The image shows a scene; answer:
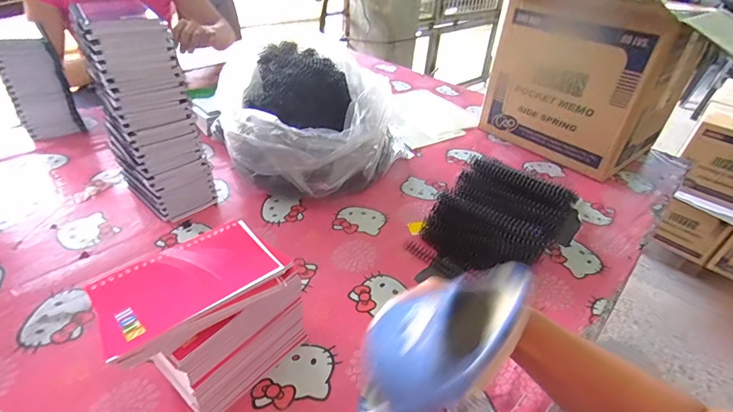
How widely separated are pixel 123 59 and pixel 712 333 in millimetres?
2072

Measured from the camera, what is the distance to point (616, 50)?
65.1cm

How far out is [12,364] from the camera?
1.329ft

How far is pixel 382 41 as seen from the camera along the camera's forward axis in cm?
220.0

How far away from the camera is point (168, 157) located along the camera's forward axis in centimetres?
56.0

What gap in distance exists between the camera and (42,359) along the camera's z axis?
0.41 metres

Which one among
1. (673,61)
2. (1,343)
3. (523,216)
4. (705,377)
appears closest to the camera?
(1,343)

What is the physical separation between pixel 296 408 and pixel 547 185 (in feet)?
1.55

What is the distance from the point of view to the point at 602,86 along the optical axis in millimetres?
690

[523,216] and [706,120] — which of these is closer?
[523,216]

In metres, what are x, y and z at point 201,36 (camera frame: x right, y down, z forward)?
(-0.418, -0.431, 0.983)

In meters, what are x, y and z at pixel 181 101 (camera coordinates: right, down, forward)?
(-0.258, -0.146, 0.539)

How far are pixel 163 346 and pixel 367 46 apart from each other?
2266mm

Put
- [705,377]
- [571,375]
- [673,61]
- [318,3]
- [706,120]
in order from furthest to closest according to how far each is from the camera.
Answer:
[318,3], [706,120], [705,377], [673,61], [571,375]

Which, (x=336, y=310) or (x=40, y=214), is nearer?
(x=336, y=310)

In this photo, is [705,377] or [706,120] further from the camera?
[706,120]

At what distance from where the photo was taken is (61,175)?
2.284 feet

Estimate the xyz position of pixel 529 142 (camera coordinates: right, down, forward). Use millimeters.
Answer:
(356, -139, 846)

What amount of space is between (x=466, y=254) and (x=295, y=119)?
341mm

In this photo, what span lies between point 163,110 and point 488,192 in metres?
0.48

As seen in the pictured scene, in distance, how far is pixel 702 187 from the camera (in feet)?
5.04

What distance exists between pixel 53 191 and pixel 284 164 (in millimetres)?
405

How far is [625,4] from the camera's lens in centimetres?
56.2
